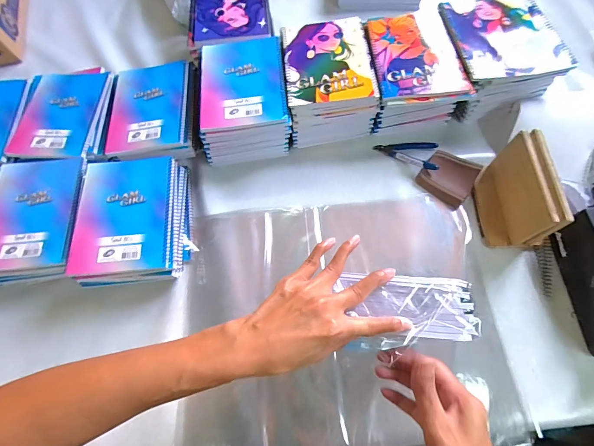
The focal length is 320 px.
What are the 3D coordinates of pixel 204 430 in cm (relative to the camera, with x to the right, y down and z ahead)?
(-13.4, 29.9, 45.9)

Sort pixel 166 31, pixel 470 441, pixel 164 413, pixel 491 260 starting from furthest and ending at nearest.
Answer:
pixel 166 31
pixel 491 260
pixel 164 413
pixel 470 441

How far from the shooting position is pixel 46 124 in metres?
0.622

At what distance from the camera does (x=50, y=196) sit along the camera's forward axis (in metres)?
0.552

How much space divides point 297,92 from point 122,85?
379 millimetres

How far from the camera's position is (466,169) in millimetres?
584

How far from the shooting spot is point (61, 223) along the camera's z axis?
53.9cm

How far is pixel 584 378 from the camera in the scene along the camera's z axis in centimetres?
46.5

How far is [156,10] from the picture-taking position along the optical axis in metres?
0.835

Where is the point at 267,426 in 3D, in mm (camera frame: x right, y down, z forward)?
(-43, 291, 455)

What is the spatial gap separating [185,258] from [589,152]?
0.743 meters

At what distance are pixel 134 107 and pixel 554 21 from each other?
95.5cm

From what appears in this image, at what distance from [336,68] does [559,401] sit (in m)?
0.623

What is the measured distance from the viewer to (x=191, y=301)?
52.9cm

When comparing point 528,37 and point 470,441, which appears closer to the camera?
point 470,441

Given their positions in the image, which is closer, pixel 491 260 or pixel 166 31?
pixel 491 260

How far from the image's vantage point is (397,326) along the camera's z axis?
30.7cm

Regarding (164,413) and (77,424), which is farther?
(164,413)

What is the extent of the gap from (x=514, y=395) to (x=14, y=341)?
2.713 feet

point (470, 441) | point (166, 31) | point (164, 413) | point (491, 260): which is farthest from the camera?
point (166, 31)

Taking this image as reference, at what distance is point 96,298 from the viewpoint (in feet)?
1.777

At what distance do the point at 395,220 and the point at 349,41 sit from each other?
0.342 metres

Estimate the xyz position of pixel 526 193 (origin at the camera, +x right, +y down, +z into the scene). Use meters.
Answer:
(0.353, -0.046, 0.490)
